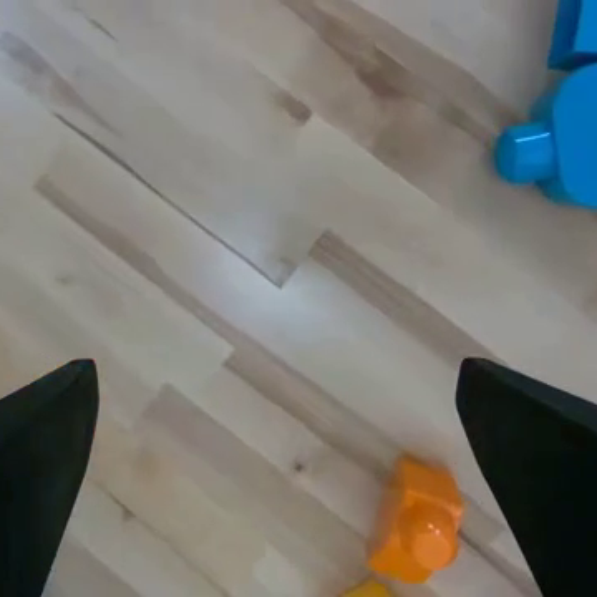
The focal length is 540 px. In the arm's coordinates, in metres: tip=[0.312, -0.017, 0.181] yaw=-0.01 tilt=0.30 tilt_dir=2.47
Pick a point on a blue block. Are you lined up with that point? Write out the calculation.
Blue block: at (579, 151)
Going straight down, the gripper lands at: (344, 267)
Offset right in the image ≈ 0.102 m
Offset up in the image ≈ 0.059 m
Image right, in the arm's axes = (cos(yaw), sin(yaw)) = (cos(-0.01), sin(-0.01)) = (1.000, -0.010)
Image up, in the arm's axes = (-sin(yaw), cos(yaw)) = (0.010, 1.000)
Move = offset right * image right + offset up * image up = 0.102 * (1.000, -0.010) + 0.059 * (0.010, 1.000) = (0.103, 0.058) m
Target = tip + move = (0.312, -0.017) + (0.103, 0.058) = (0.415, 0.041) m
Length of the move = sqrt(0.103^2 + 0.058^2) = 0.118 m
Lined up (within 0.02 m)? 0.118 >= 0.02, so no
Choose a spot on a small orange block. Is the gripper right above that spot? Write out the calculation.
Small orange block: at (413, 546)
Going straight down, the gripper lands at: (344, 267)
Offset right in the image ≈ 0.041 m
Offset up in the image ≈ -0.128 m
Image right, in the arm's axes = (cos(yaw), sin(yaw)) = (cos(-0.01), sin(-0.01)) = (1.000, -0.010)
Image up, in the arm's axes = (-sin(yaw), cos(yaw)) = (0.010, 1.000)
Move = offset right * image right + offset up * image up = 0.041 * (1.000, -0.010) + (-0.128) * (0.010, 1.000) = (0.040, -0.128) m
Target = tip + move = (0.312, -0.017) + (0.040, -0.128) = (0.352, -0.145) m
Length of the move = sqrt(0.040^2 + (-0.128)^2) = 0.134 m
Lined up (within 0.02 m)? 0.134 >= 0.02, so no
